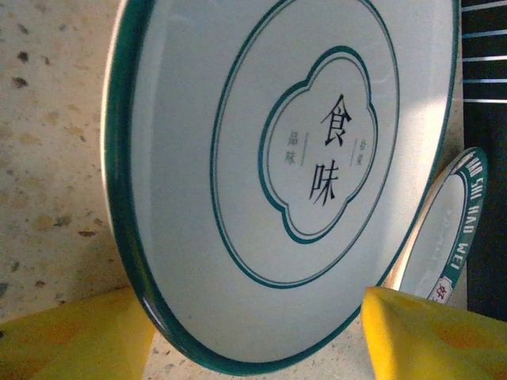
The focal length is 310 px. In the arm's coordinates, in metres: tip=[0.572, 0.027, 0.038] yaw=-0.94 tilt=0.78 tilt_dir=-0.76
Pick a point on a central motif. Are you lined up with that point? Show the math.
Central motif: pixel (301, 158)
Spot straight below the gripper: (226, 280)
Error right in the image ≈ 0.037 m
Error up in the image ≈ 0.036 m
Image right, in the arm's axes = (cos(yaw), sin(yaw)) = (cos(-0.94), sin(-0.94)) = (0.590, -0.808)
Image up, in the arm's axes = (-sin(yaw), cos(yaw)) = (0.808, 0.590)
Move = error right * image right + error up * image up = 0.037 * (0.590, -0.808) + 0.036 * (0.808, 0.590) = (0.051, -0.009) m
Goal = tip + move = (0.572, 0.027) + (0.051, -0.009) = (0.623, 0.018) m
Distance to move = sqrt(0.051^2 + (-0.009)^2) = 0.052 m
Lined up (within 0.02 m)? 0.052 >= 0.02, so no
